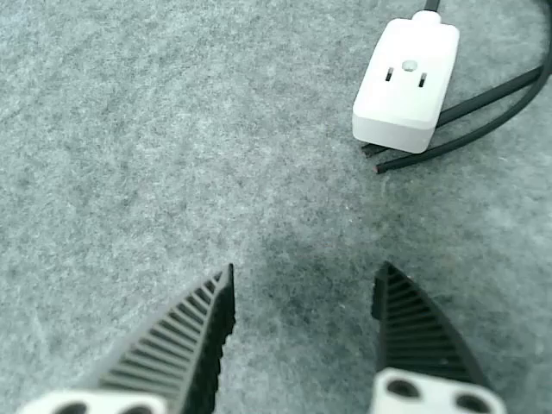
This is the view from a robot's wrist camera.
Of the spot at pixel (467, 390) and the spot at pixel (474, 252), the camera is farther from the spot at pixel (474, 252).
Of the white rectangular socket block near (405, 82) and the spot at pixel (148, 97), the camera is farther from the spot at pixel (148, 97).
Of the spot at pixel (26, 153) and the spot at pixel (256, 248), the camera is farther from the spot at pixel (26, 153).
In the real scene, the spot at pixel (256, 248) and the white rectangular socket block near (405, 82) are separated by 8.3 centimeters, point to point.
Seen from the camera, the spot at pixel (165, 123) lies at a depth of 17.8 centimeters.
